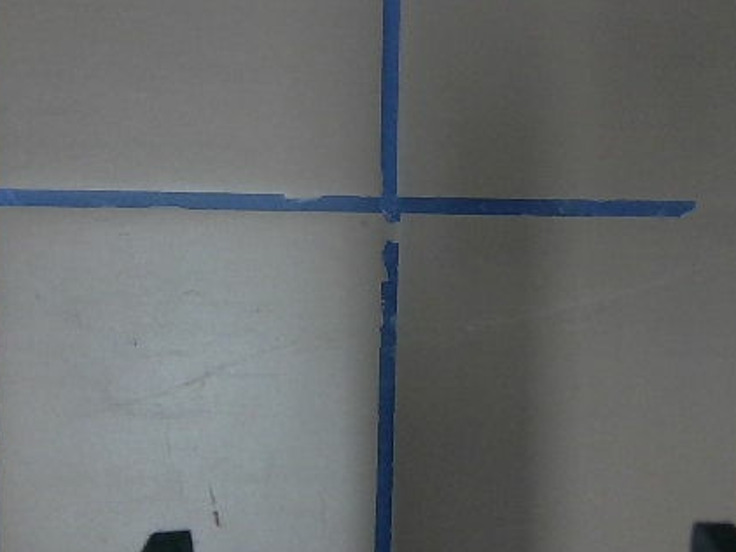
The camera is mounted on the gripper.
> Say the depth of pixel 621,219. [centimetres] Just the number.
49.1
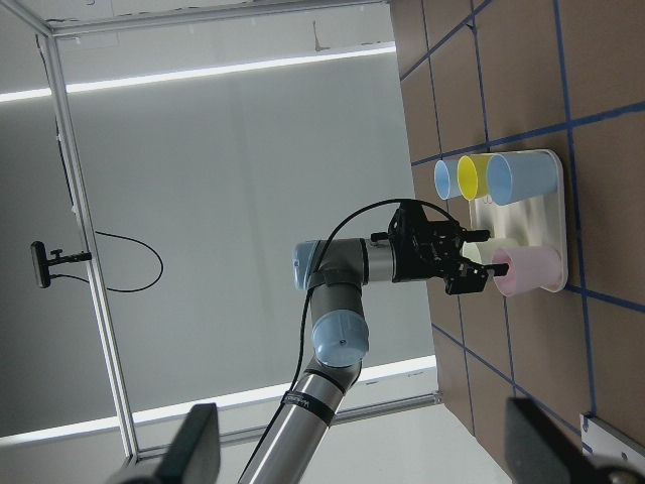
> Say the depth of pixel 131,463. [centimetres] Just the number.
143.9
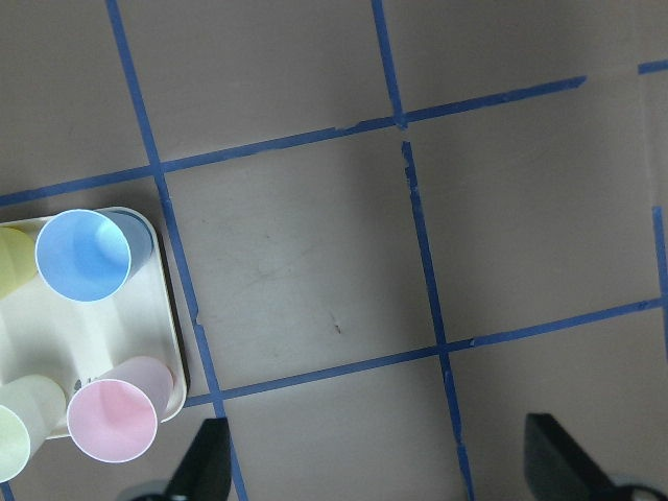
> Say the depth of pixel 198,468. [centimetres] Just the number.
11.7
